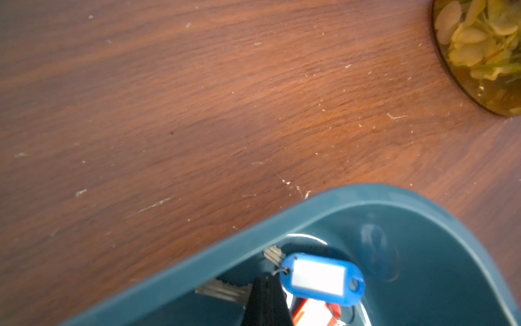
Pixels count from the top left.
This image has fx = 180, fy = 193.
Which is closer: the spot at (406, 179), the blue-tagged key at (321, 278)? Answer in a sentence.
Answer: Measured from the camera, the closer of the spot at (406, 179) and the blue-tagged key at (321, 278) is the blue-tagged key at (321, 278).
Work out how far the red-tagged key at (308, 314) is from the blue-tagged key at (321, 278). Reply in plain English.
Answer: Straight-line distance, the red-tagged key at (308, 314) to the blue-tagged key at (321, 278): 0.8 in.
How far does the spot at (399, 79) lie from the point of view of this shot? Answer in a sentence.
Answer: The range from the camera to the spot at (399, 79) is 6.0 in.
